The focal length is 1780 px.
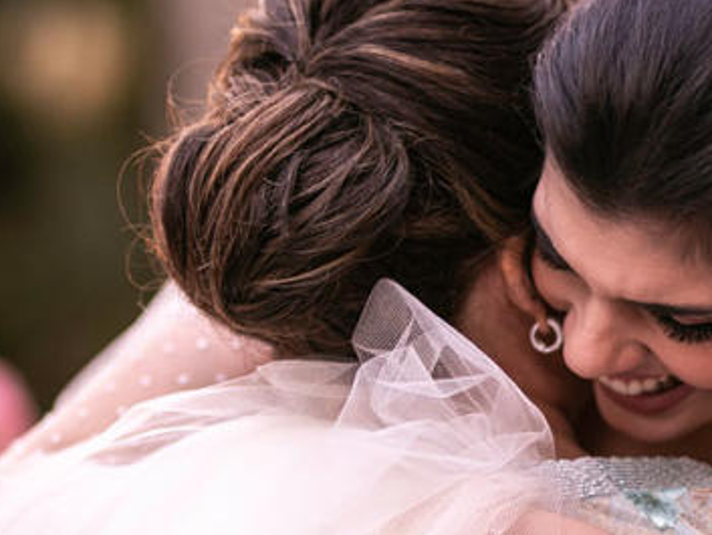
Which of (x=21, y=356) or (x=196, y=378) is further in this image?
(x=21, y=356)

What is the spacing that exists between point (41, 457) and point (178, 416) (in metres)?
0.39

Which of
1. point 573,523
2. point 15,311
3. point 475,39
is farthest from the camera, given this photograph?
point 15,311

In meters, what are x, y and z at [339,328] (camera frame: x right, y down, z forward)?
(-0.02, 0.07, 2.09)

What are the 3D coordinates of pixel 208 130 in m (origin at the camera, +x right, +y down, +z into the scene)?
(-0.17, -0.16, 2.12)

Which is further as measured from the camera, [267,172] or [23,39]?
[23,39]

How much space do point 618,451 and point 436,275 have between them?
1.17ft

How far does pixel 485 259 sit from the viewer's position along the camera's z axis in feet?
7.08

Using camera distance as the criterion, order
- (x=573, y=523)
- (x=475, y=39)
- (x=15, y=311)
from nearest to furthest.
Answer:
(x=573, y=523) → (x=475, y=39) → (x=15, y=311)

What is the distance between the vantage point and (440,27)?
2156 mm

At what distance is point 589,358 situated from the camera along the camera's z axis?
199 centimetres

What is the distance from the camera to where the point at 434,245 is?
210 cm

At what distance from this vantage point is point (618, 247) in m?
1.94

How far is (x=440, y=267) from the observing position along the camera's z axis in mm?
2129

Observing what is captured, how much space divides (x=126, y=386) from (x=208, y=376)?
121 millimetres

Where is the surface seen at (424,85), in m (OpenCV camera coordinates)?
(0.08, -0.21, 2.09)

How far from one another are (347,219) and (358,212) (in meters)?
0.01

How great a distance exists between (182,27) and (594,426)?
413cm

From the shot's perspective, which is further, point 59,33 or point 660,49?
point 59,33

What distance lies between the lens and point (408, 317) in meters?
1.99

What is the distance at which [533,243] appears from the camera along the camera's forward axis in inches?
85.6

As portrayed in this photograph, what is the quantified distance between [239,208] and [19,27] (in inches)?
350

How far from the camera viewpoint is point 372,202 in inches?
78.9
